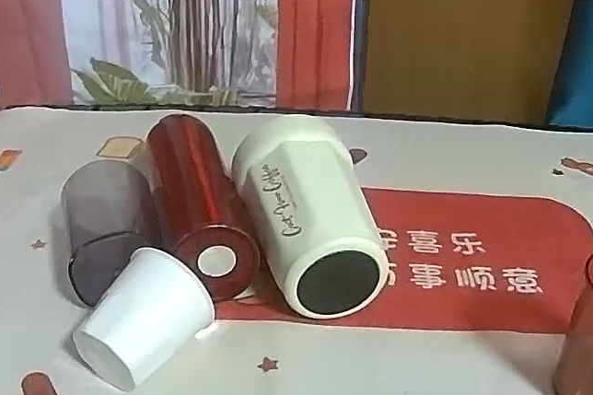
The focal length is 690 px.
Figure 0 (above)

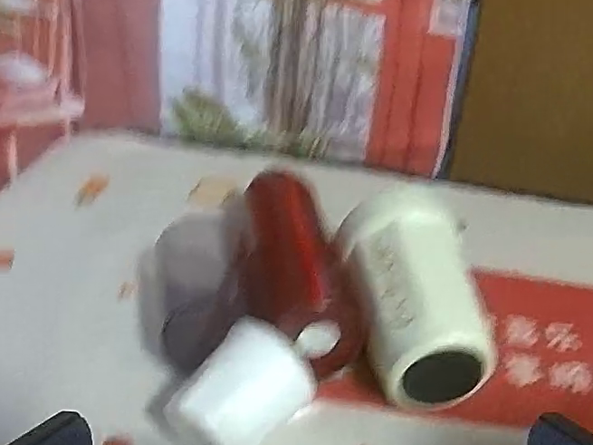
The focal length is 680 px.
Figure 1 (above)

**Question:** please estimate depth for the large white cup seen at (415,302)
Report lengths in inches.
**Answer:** The distance between the lens and the large white cup seen at (415,302) is 15.8 inches.

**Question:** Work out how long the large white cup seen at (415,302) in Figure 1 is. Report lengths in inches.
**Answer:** Measured along its longest side, the large white cup seen at (415,302) in Figure 1 is about 6.0 inches.

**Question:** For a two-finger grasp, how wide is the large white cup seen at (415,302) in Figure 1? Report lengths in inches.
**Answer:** A gripper closing on the large white cup seen at (415,302) in Figure 1 needs an opening of about 2.9 inches.

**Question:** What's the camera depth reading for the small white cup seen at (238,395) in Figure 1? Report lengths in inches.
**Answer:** From the lens, the small white cup seen at (238,395) in Figure 1 is about 14.1 inches away.

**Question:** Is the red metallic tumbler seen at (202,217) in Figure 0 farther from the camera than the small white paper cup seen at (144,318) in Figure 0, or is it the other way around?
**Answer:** Seen from the camera, of the red metallic tumbler seen at (202,217) in Figure 0 and the small white paper cup seen at (144,318) in Figure 0 the further one is the red metallic tumbler.

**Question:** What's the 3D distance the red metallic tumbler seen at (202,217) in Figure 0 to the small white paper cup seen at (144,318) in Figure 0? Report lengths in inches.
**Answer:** The distance of the red metallic tumbler seen at (202,217) in Figure 0 from the small white paper cup seen at (144,318) in Figure 0 is about 3.8 inches.

